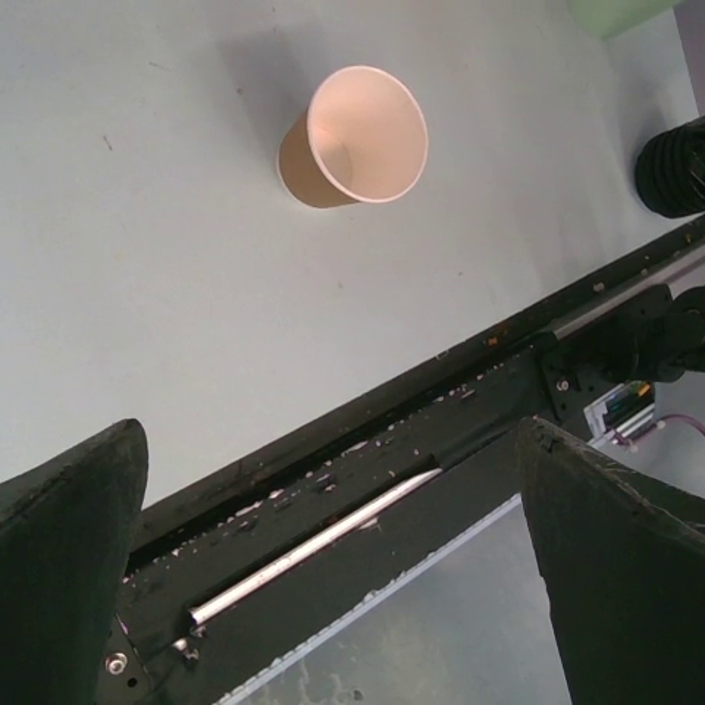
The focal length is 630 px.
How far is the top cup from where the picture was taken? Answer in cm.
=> 49.2
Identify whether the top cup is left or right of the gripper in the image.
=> right
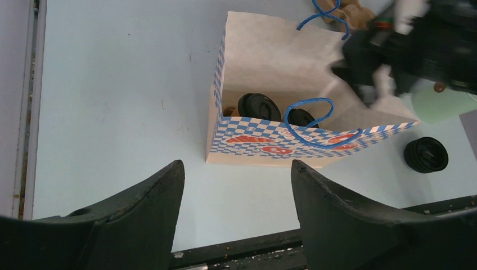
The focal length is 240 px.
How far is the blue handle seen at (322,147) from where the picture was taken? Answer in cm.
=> 36.7
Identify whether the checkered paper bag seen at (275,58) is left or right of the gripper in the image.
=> right
